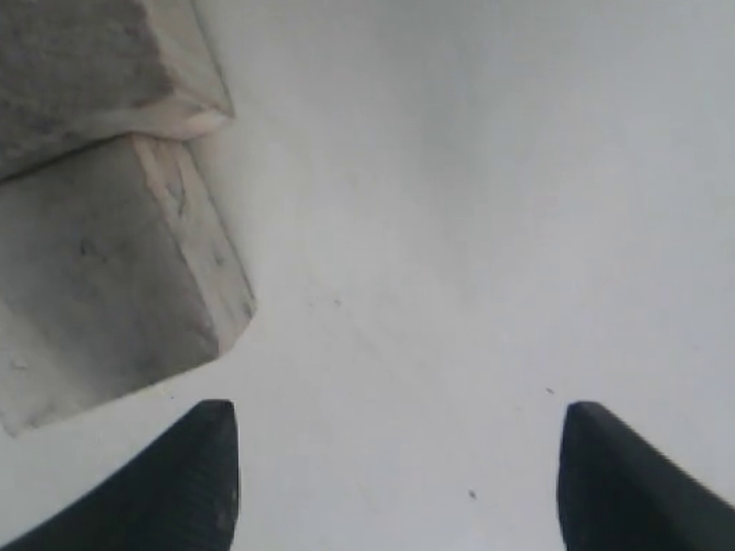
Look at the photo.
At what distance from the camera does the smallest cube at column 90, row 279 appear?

107 millimetres.

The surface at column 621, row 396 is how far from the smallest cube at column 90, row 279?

114 millimetres.

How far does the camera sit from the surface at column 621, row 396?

157 millimetres.

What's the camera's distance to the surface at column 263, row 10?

143 millimetres.

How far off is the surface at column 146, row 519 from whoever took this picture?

82 millimetres.

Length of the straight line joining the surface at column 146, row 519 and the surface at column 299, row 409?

75 millimetres.

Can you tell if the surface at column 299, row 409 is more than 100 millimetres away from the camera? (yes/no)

Yes.

